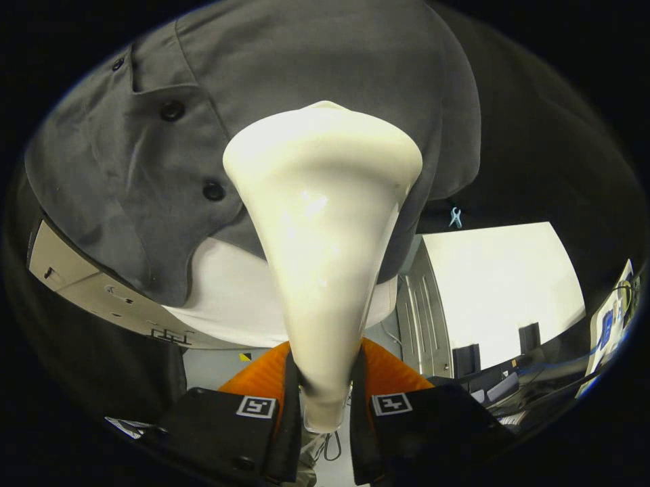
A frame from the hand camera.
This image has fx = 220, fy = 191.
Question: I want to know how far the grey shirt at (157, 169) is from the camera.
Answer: The photo places the grey shirt at (157, 169) at a depth of 11.1 cm.

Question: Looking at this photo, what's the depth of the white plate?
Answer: I can't find the white plate in this picture.

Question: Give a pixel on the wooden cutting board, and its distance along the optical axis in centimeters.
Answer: I can't find the wooden cutting board in this picture.

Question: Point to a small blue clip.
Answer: (456, 217)

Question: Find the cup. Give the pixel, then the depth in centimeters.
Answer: The camera can't see the cup from here.

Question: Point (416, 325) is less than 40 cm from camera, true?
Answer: no

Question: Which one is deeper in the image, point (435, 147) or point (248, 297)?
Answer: Comparing point (435, 147) and point (248, 297), the more distant object is point (248, 297).

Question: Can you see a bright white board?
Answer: yes

